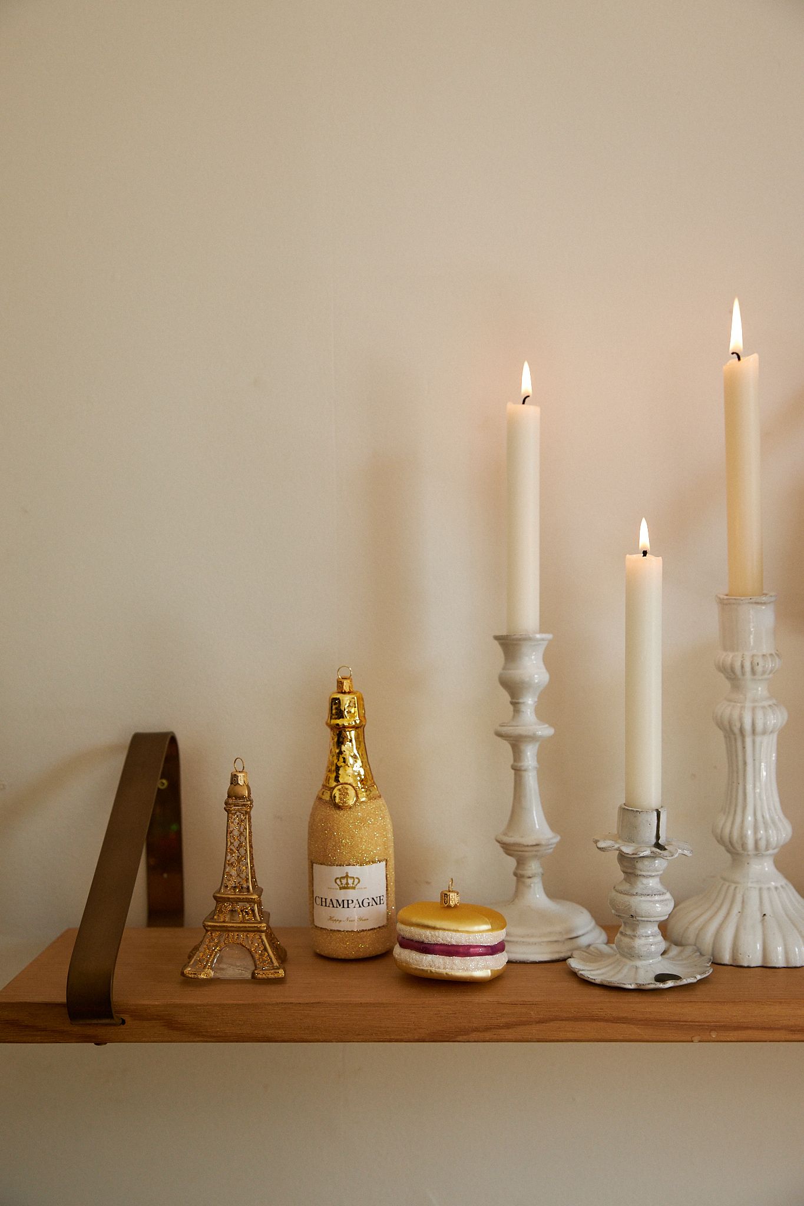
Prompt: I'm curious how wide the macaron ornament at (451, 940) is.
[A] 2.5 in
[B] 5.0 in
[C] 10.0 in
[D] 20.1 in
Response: A

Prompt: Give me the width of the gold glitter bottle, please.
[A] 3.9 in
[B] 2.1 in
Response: B

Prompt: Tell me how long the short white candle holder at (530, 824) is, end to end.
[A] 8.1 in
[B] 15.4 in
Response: A

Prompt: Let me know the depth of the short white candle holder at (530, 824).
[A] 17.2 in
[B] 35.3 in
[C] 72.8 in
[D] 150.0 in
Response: B

